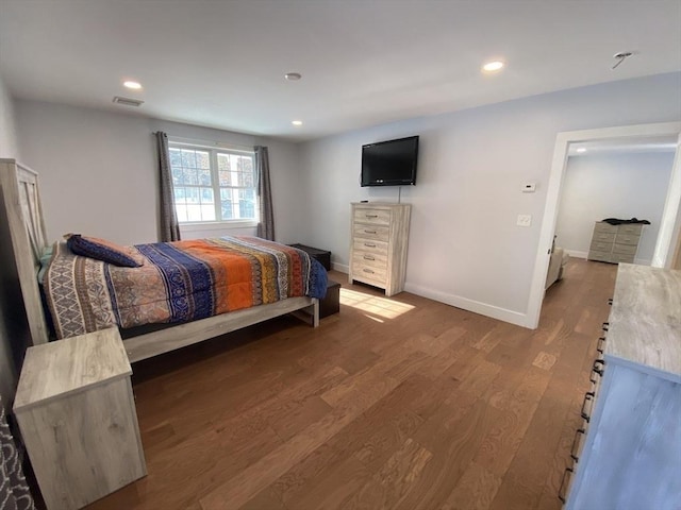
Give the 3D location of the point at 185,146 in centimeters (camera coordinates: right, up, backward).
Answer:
(-242, 170, -435)

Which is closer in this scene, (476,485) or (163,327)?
(476,485)

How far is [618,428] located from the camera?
0.86 meters

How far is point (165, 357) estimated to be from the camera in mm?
2379

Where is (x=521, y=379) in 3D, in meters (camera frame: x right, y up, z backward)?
(1.42, -0.98, -2.18)

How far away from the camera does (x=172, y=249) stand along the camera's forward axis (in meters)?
2.82

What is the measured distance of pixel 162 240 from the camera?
164 inches

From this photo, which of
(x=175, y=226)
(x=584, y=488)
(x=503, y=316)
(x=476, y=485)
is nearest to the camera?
(x=584, y=488)

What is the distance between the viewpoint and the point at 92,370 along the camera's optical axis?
1.29 metres

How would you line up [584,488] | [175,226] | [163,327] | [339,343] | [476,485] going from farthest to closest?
[175,226]
[339,343]
[163,327]
[476,485]
[584,488]

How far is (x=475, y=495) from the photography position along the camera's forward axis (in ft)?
4.37

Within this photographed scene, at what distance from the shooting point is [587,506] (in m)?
0.93

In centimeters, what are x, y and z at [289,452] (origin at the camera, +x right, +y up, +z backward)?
(-28, -108, -153)

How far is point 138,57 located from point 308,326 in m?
2.71

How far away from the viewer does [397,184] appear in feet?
12.8

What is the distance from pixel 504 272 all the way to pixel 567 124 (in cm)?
156

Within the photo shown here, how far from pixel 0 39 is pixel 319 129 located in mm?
3218

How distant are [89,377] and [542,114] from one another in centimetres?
396

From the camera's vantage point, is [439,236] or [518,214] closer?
[518,214]

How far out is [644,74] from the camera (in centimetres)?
221

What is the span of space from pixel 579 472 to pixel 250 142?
213 inches

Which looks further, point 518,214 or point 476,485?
point 518,214

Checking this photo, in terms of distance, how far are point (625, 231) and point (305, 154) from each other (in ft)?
22.6
